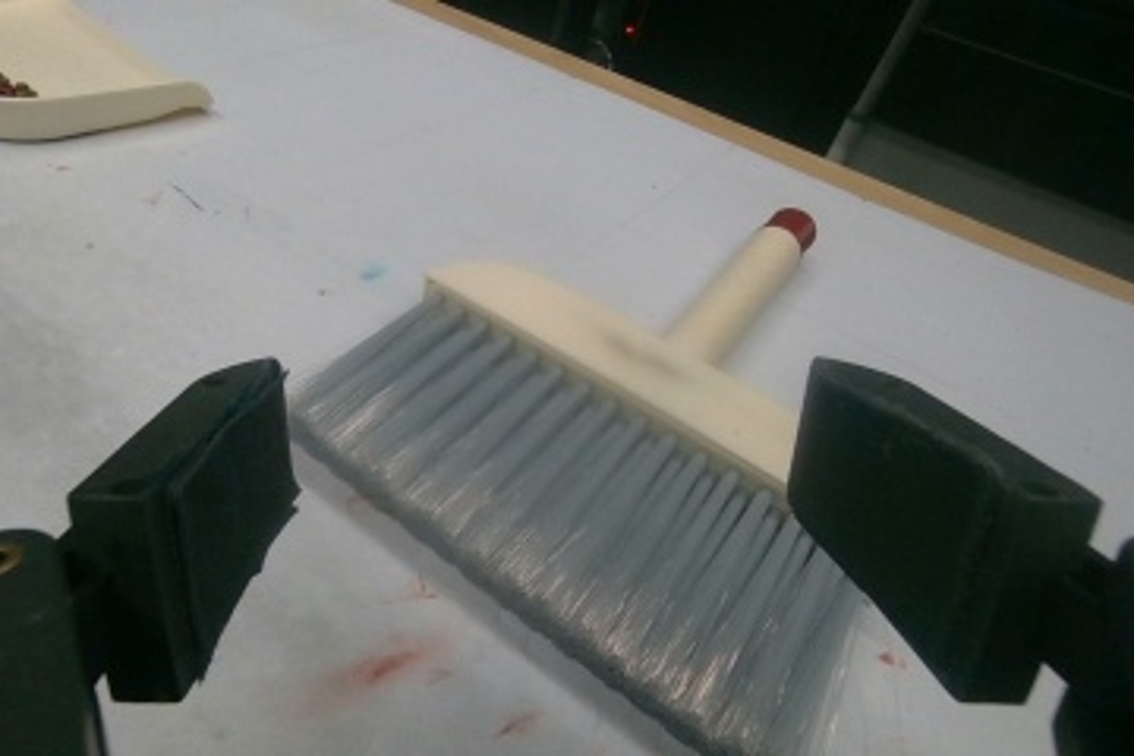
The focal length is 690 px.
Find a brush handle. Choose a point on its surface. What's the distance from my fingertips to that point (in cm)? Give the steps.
Where the fingertips would meet: at (541, 417), depth ≈ 11.2 cm
Brush handle: at (707, 329), depth ≈ 24.7 cm
Ahead = object depth - fingertip depth = 24.7 - 11.2 = 13.5 cm
Right of the fingertips ≈ 7.1 cm
Down from the fingertips ≈ -2.4 cm
Distance = √(ahead² + right² + down²) = √(13.5² + 7.1² + (-2.4)²) = 15.4 cm
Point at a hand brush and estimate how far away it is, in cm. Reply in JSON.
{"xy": [540, 429], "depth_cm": 18.9}
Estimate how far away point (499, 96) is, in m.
0.411
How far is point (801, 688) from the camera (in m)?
0.152
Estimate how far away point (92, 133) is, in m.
0.300
